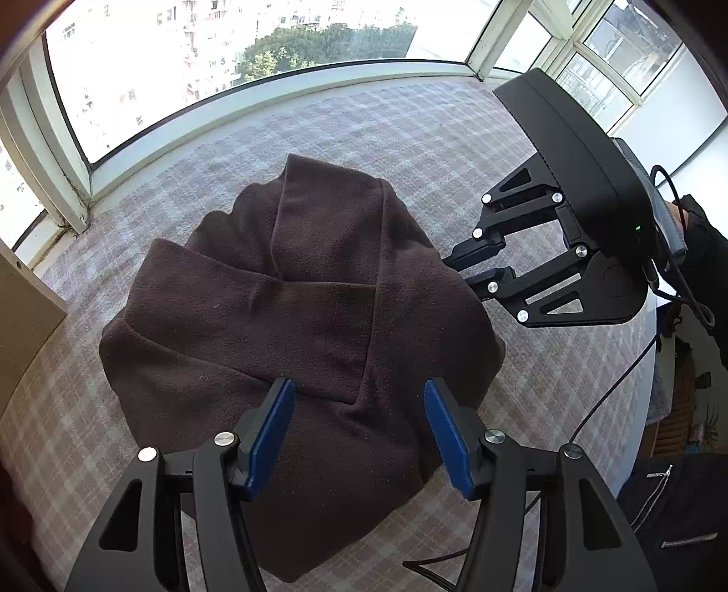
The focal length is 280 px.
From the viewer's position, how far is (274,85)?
0.962 feet

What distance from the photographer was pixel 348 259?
0.591ft

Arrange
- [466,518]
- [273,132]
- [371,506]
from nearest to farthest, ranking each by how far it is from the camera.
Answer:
[371,506] < [466,518] < [273,132]

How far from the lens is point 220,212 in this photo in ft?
0.62

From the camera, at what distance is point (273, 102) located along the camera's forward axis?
297 mm

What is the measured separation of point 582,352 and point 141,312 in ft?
1.52

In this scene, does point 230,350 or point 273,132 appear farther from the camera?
point 273,132

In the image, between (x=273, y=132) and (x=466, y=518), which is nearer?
(x=466, y=518)

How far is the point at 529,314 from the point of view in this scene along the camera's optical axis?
0.15 m

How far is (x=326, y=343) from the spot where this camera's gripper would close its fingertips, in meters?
0.04

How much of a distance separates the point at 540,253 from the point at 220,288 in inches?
14.66

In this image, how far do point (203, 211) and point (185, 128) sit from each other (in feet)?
0.48

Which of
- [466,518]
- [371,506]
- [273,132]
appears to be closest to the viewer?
[371,506]

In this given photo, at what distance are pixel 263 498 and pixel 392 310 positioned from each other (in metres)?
0.13

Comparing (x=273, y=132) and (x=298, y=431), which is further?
(x=273, y=132)

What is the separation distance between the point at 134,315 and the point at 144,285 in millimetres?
22

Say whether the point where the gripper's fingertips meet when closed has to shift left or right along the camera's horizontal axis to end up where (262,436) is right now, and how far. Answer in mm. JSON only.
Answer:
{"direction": "left", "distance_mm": 31}

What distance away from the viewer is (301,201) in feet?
0.63

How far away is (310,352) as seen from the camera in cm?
16.0

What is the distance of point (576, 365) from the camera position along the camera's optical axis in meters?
0.27

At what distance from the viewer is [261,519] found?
0.378 ft

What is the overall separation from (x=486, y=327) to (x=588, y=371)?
0.26m

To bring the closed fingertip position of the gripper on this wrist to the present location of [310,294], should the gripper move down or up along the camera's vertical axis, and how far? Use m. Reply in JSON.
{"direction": "up", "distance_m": 0.042}

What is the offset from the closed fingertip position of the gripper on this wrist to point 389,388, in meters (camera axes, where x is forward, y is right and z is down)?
(0.026, 0.017, 0.012)

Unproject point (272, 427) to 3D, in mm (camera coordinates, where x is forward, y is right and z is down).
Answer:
(87, -30, 41)

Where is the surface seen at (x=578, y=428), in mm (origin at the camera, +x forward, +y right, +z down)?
(247, 272, 152)

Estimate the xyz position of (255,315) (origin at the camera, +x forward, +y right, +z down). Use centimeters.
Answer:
(16.2, -6.4, 0.5)
